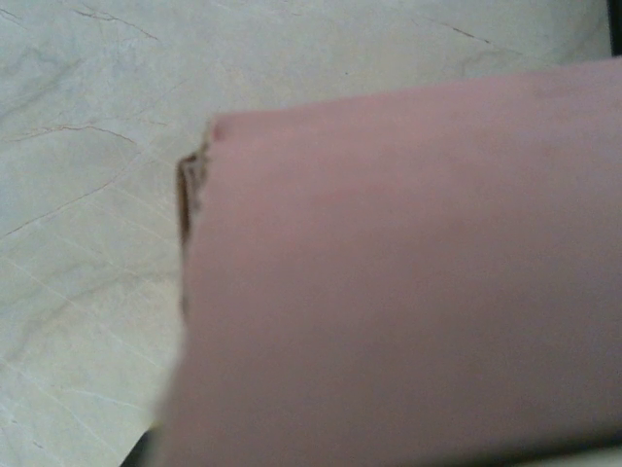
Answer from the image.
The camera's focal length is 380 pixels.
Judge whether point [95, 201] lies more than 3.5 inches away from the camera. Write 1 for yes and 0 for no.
1

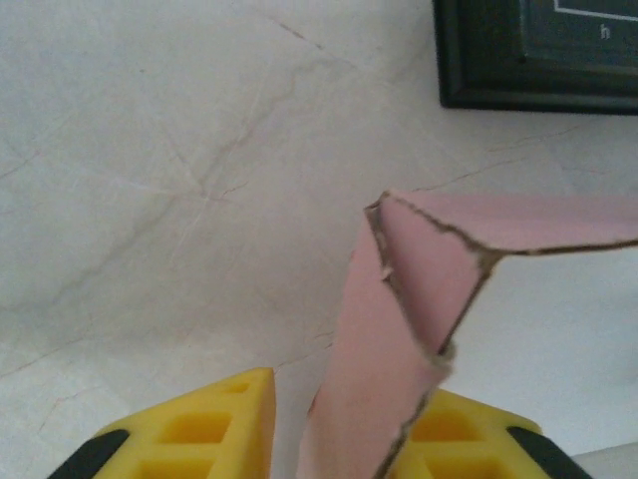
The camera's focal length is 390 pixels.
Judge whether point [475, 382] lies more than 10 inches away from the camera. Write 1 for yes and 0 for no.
0

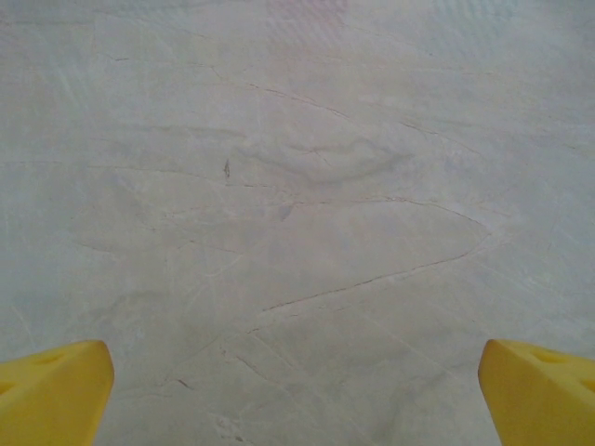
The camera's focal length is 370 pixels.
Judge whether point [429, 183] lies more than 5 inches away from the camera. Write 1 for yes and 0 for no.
1

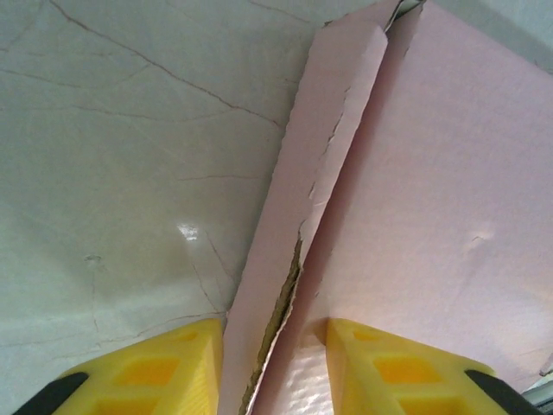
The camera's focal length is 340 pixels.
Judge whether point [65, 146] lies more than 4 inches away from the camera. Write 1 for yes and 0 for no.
0

